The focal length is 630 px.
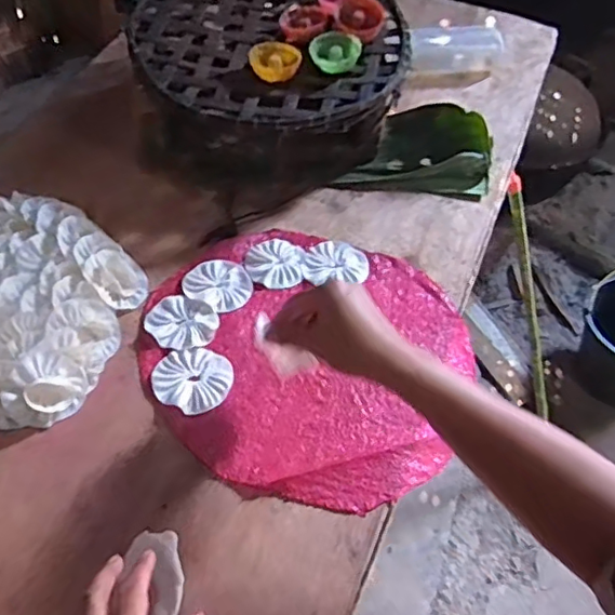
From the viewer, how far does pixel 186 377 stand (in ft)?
2.145

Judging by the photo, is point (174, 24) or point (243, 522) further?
point (174, 24)

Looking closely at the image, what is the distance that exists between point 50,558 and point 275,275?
1.266 feet

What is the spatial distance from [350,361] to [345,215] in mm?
348

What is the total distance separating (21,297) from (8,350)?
7.0 centimetres

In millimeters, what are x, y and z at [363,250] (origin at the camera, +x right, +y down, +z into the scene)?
(70, -70, 785)

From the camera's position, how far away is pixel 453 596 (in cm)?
141.8

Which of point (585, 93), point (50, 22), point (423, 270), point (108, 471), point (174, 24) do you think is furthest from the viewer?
point (585, 93)

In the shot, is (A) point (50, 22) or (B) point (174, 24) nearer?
(B) point (174, 24)

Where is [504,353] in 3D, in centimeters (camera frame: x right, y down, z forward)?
(57.6, 13.9, 183.4)

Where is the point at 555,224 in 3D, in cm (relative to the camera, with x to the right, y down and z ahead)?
(83.8, -27.8, 214.7)

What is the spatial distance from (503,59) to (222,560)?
0.871 metres

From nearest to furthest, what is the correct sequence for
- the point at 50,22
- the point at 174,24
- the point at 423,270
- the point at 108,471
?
1. the point at 108,471
2. the point at 423,270
3. the point at 174,24
4. the point at 50,22

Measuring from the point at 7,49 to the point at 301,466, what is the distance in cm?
88.4

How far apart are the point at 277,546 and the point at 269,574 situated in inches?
1.00

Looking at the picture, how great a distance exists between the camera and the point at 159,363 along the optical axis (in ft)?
2.177

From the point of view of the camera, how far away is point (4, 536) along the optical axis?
1.794ft

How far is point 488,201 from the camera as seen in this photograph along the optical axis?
84.2cm

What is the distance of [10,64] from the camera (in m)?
1.070

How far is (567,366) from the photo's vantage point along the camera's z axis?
1811 mm

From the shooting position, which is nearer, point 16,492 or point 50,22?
point 16,492

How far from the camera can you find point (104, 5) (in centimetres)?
110.4

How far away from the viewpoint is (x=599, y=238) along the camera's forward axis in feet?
6.960
